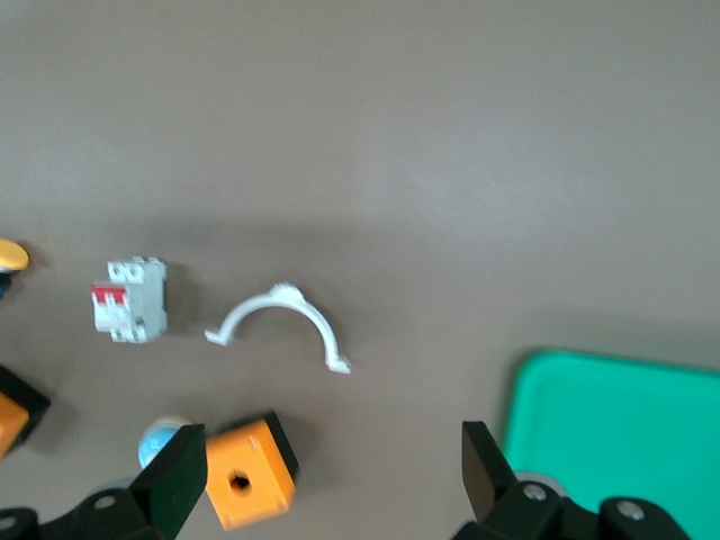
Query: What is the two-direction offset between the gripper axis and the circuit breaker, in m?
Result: 0.207 m to the left; 0.002 m up
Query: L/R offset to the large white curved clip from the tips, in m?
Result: 0.066 m to the left
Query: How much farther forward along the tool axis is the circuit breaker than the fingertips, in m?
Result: approx. 0.246 m
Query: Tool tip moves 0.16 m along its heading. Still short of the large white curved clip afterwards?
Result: yes
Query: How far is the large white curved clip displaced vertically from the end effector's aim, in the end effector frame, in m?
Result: 0.004 m up
